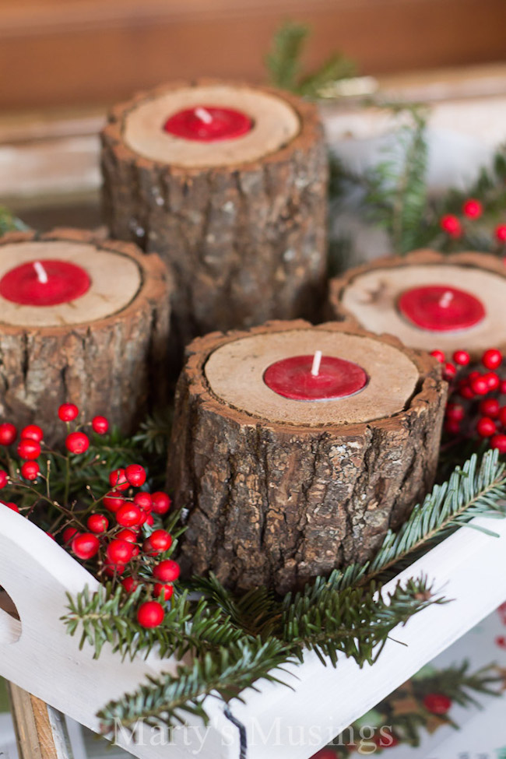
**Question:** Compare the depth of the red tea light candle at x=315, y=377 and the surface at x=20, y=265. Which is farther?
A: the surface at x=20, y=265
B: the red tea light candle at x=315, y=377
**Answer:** A

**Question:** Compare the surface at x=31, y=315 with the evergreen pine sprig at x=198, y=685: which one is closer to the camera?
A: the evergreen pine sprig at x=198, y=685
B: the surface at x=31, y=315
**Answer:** A

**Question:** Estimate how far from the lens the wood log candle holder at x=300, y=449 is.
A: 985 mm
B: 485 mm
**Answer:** B

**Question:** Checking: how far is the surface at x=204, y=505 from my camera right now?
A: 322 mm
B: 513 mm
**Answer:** B

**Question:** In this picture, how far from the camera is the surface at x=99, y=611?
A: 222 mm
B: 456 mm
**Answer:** B

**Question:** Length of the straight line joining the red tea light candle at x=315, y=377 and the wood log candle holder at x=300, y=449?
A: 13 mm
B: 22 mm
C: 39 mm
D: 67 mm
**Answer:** C

